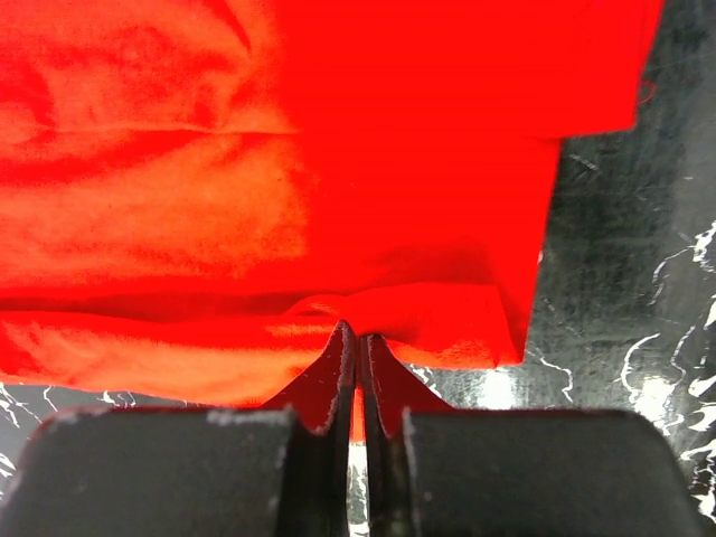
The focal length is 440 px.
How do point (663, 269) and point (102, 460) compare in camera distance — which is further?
point (663, 269)

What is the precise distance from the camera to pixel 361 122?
0.439ft

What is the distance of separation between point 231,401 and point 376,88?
144 mm

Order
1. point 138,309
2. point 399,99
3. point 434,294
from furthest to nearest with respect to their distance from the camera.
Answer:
point 138,309 > point 434,294 > point 399,99

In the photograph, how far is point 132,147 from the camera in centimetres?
15.4

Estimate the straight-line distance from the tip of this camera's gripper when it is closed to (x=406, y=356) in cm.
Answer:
2.0

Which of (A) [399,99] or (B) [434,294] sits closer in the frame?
(A) [399,99]

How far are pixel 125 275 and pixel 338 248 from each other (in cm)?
9.5

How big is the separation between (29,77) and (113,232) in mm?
59

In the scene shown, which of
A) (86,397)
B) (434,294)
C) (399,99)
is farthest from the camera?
(86,397)

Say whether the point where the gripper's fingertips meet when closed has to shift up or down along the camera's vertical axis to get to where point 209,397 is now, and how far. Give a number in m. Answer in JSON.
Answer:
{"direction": "down", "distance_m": 0.037}

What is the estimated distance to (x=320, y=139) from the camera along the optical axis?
14.1cm

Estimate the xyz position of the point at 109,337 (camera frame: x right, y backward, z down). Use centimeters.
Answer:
(-10.9, -18.8, 2.8)

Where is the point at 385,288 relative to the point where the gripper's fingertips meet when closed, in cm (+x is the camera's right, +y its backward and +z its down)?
(1.0, -0.8, -1.4)

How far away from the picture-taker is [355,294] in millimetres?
161

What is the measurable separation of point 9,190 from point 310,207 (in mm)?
125

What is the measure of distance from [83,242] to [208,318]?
0.062 m

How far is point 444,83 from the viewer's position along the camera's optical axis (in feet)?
0.411

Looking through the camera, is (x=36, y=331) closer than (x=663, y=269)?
No

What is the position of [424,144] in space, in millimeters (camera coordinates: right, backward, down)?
(19, -137, -40)

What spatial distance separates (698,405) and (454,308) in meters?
0.107

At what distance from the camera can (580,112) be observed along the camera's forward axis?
119 mm

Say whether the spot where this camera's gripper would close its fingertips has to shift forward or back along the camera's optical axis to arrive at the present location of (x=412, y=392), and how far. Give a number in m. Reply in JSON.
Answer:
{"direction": "back", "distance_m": 0.062}

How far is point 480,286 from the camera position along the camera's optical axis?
0.484 ft

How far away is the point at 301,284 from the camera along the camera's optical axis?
0.166 m

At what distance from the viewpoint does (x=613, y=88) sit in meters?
0.115

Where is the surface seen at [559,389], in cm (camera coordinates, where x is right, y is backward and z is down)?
(8.1, -17.8, 4.8)
